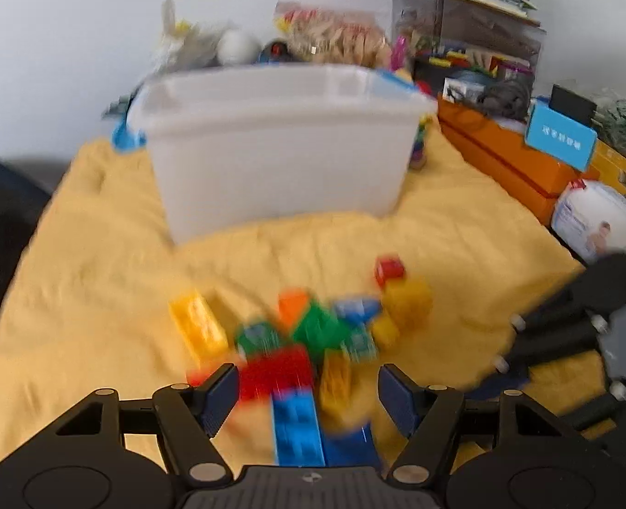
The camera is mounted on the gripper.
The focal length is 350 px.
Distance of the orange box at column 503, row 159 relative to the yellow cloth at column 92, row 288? 538 mm
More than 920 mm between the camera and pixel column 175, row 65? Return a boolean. false
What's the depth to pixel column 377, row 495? 50 mm
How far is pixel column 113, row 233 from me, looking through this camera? 306 mm
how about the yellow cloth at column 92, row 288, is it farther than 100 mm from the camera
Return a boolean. true
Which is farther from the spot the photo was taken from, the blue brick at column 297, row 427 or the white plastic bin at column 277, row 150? the white plastic bin
